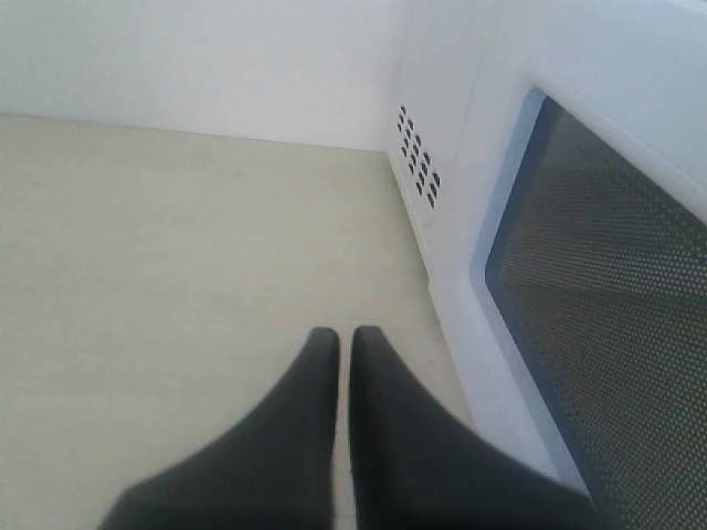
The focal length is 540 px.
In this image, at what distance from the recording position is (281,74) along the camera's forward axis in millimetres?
609

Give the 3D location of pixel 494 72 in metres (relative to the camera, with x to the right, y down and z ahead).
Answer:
(0.088, -0.103, 0.335)

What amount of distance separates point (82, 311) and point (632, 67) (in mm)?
368

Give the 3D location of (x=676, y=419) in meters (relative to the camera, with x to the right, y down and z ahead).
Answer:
(0.117, 0.064, 0.198)

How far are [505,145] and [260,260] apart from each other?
0.782ft

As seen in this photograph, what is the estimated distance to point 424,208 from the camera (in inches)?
18.93

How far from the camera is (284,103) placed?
2.065ft

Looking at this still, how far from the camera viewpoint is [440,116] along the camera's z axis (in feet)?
1.455

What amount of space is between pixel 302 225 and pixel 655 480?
37.3 cm

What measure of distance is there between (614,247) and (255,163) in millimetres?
461

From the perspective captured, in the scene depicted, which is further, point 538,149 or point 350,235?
point 350,235

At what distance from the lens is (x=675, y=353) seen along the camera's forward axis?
20.0 centimetres

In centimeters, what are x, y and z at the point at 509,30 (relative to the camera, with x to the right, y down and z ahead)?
(9.1, -12.1, 31.5)

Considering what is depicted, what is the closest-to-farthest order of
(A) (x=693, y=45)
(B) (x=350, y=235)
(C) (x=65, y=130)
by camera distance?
1. (A) (x=693, y=45)
2. (B) (x=350, y=235)
3. (C) (x=65, y=130)

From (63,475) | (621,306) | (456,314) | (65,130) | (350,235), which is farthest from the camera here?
(65,130)

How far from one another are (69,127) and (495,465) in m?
0.681

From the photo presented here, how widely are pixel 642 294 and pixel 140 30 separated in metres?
0.543

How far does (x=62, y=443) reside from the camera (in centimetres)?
30.3

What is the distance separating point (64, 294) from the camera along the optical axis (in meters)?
0.403

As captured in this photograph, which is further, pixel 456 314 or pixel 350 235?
pixel 350 235

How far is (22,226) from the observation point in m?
0.464

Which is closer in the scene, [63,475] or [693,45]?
[693,45]

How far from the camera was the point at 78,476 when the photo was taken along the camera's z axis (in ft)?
0.947
